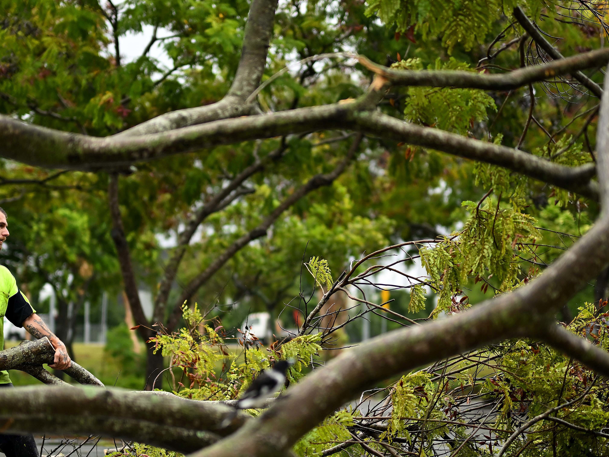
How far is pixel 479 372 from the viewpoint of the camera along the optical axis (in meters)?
6.98

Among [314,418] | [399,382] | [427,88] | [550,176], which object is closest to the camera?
[314,418]

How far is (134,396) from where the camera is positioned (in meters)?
3.12

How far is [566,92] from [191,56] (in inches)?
341

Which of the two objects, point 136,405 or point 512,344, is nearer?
point 136,405

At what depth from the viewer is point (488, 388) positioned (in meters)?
6.67

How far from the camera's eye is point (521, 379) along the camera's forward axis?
21.3ft

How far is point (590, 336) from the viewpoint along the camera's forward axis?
687cm

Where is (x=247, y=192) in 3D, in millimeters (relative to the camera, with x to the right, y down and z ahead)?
(-999, -628, 17395)

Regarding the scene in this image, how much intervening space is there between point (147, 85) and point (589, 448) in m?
9.15

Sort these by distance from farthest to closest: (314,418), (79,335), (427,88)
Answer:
(79,335) → (427,88) → (314,418)

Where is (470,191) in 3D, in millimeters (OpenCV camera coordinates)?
(3865, -854, 23601)

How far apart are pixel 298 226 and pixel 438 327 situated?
79.3 ft

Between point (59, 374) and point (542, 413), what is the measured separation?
329 cm

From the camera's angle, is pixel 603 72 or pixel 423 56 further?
pixel 423 56

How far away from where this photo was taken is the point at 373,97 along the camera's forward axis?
337cm

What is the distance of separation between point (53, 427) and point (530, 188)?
1367cm

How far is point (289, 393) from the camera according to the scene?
283cm

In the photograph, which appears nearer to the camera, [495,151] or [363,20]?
[495,151]

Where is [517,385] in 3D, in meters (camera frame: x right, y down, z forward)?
(1.38, 1.02, 6.57)

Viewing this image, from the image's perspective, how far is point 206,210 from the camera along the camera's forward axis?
16150 millimetres

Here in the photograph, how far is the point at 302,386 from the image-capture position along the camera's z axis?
2.85 m

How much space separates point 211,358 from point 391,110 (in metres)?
9.35
